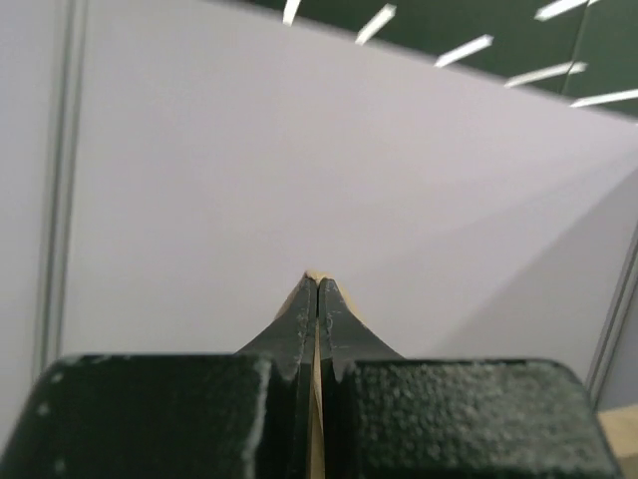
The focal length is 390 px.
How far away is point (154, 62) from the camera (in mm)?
620

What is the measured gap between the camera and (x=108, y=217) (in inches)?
26.06

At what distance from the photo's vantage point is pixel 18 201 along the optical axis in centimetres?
55.0

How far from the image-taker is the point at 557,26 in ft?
6.331

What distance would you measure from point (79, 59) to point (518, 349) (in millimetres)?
1045

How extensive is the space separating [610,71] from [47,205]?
2464 mm

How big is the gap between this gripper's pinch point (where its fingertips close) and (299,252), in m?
0.601

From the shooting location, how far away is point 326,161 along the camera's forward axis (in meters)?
0.718

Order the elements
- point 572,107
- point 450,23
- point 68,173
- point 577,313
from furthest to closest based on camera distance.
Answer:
point 450,23, point 577,313, point 572,107, point 68,173

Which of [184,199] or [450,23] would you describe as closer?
[184,199]

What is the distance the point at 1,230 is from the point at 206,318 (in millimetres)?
346

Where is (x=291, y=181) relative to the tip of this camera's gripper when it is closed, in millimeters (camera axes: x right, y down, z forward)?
(-55, -130, 564)

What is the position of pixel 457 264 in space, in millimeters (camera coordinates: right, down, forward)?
(287, 47, 828)

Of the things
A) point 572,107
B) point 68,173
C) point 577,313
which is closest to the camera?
point 68,173

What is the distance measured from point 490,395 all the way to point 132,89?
719mm

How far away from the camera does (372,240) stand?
0.774 meters

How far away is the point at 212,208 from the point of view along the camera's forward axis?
696 mm

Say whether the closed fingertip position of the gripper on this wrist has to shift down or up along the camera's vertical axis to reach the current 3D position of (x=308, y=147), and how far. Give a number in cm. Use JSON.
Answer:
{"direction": "up", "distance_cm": 19.0}

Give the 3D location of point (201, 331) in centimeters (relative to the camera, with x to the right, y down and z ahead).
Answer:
(-23.1, 17.0, 74.4)

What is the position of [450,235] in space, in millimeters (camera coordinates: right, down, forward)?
(265, -16, 808)

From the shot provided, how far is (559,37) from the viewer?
1.945 meters

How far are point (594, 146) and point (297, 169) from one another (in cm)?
64.9

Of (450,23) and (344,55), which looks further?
(450,23)

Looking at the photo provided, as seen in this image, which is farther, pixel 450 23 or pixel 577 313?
pixel 450 23

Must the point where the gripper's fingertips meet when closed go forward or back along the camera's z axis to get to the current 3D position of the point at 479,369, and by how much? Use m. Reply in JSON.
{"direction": "back", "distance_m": 0.115}

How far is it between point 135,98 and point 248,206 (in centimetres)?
25.2

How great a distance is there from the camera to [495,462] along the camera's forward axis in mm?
29
